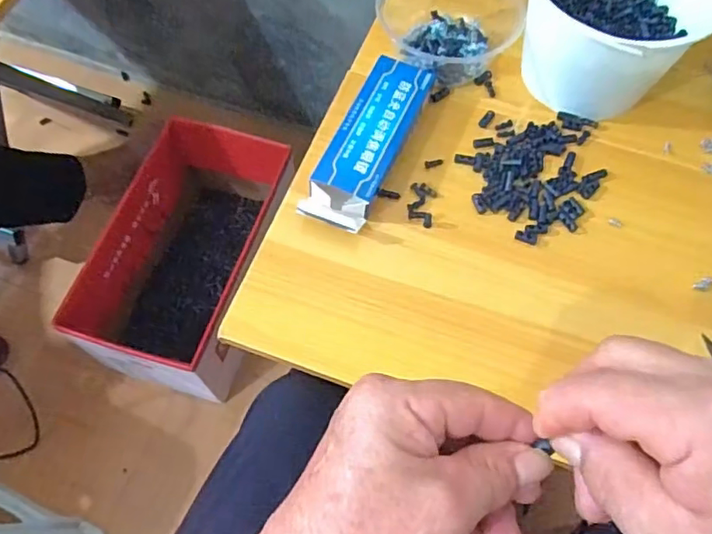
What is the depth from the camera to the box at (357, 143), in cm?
51.5
